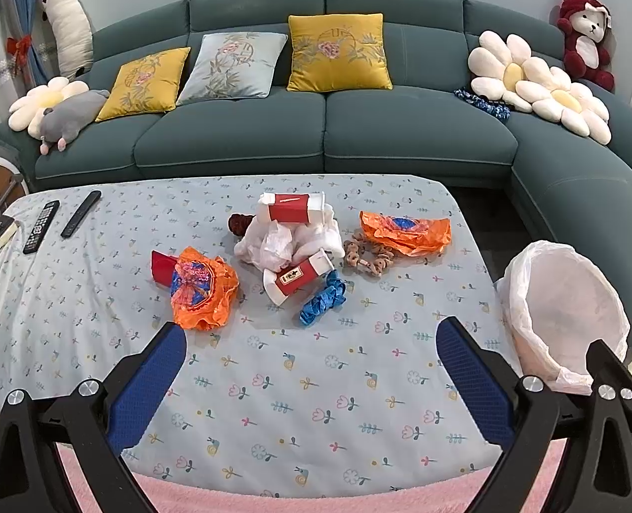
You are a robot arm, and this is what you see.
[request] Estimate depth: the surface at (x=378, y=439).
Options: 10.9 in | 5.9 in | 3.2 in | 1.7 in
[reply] 10.9 in
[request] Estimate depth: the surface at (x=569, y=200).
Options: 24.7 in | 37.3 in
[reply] 24.7 in
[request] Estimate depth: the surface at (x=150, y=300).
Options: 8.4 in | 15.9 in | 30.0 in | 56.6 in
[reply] 15.9 in
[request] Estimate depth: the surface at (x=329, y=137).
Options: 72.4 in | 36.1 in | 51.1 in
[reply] 36.1 in
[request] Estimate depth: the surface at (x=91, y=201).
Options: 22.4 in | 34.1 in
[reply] 22.4 in
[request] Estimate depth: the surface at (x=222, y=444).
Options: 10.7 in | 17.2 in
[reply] 10.7 in
